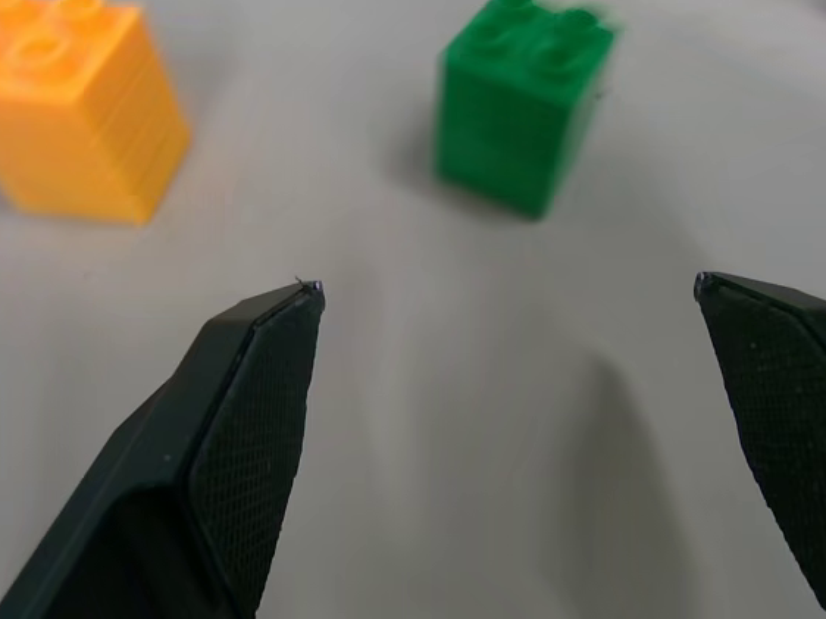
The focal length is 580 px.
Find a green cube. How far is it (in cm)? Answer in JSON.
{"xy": [523, 99], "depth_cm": 12.4}
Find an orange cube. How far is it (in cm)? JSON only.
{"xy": [81, 102], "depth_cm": 11.5}
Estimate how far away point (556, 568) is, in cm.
10.3
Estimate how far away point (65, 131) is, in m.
0.12
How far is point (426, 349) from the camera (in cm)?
12.8
